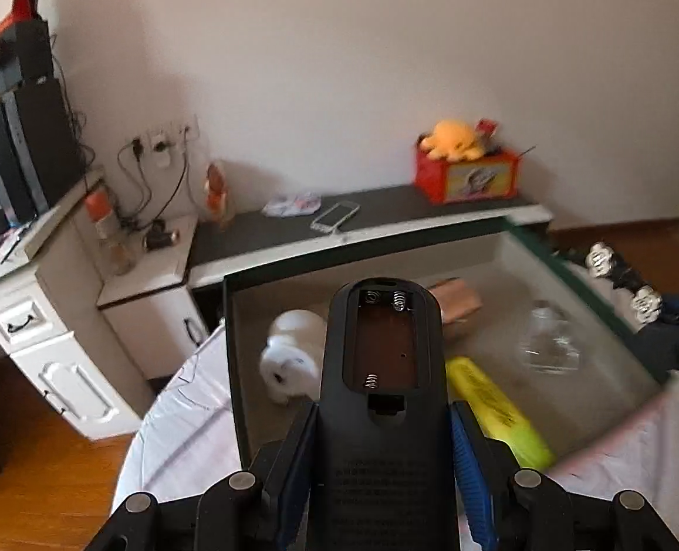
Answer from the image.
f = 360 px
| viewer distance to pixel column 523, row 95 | 1.17 meters. |
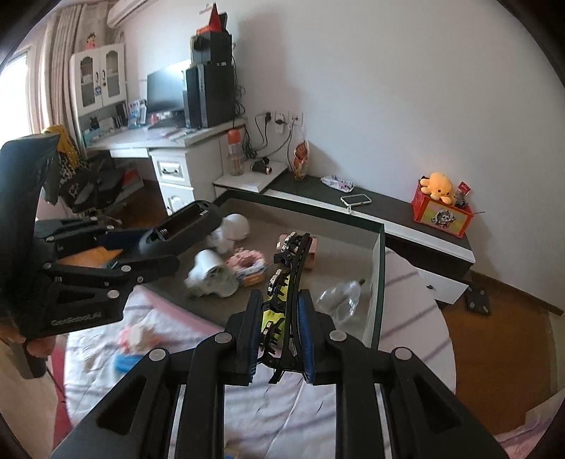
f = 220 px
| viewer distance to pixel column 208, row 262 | 0.25 meters. |
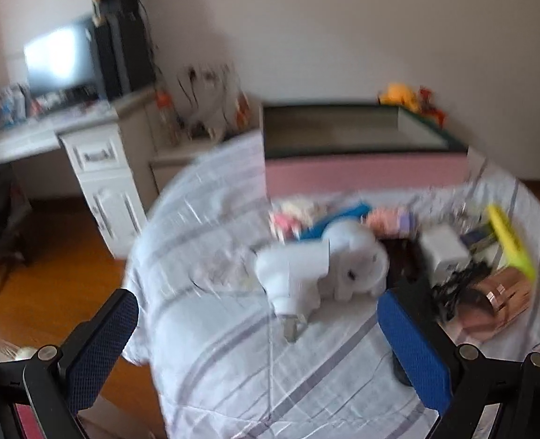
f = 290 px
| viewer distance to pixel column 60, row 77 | 1.08 meters. |
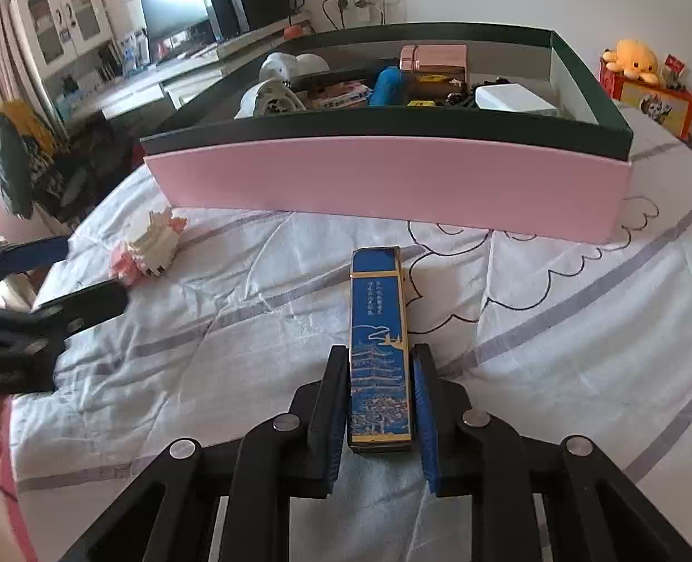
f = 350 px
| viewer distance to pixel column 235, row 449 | 0.07 meters. |
